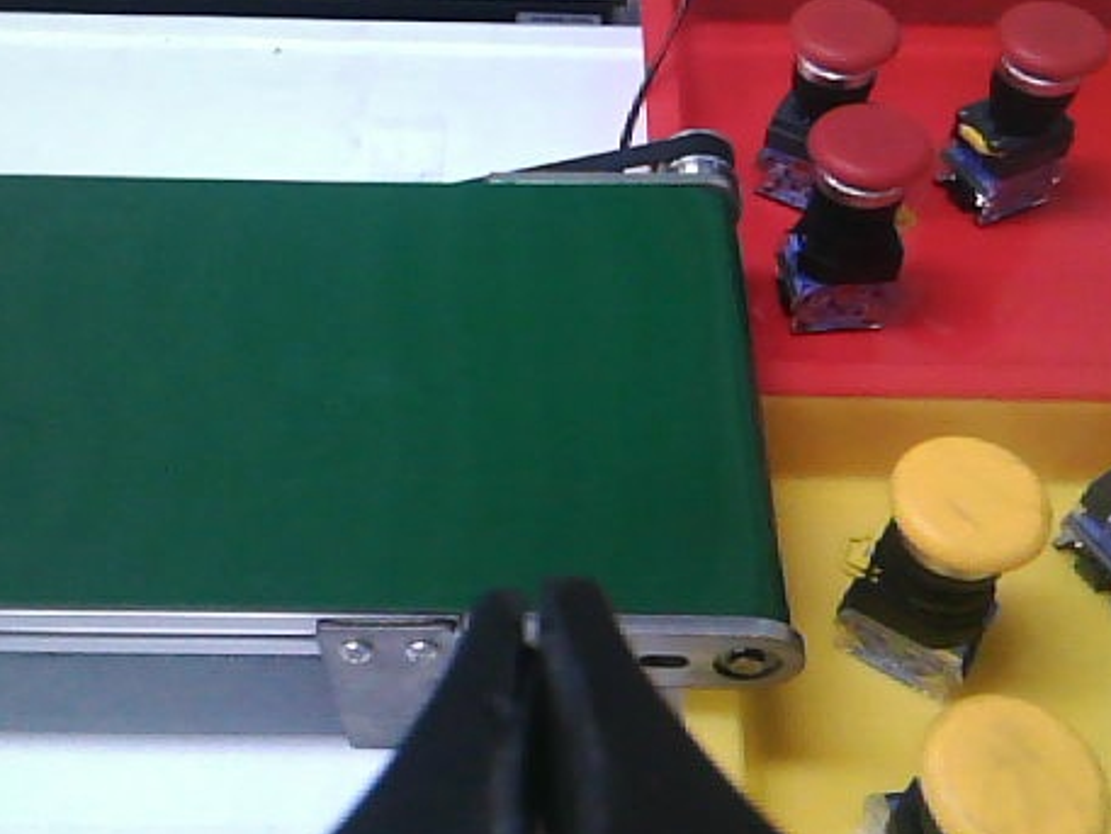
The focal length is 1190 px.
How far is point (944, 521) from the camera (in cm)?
28.7
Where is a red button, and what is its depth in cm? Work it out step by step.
Location: (844, 35)
Edge pixels: (793, 35), (898, 35)
Apparent size = 898 - 793 = 105 px
True size ≈ 3.5 cm
Depth = focal length · true size / apparent size = 1190 · 3.5 / 105 = 39.7 cm
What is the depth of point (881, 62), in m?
0.409
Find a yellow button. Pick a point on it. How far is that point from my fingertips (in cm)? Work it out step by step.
Where the fingertips would meet: at (558, 682), depth ≈ 11.7 cm
Yellow button: at (1012, 784), depth ≈ 24.6 cm
Forward = object depth - fingertip depth = 24.6 - 11.7 = 12.9 cm
Right of the fingertips ≈ 9.6 cm
Down from the fingertips ≈ 5.6 cm
Straight-line distance = √(forward² + right² + down²) = √(12.9² + 9.6² + 5.6²) = 17.0 cm
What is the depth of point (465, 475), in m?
0.305
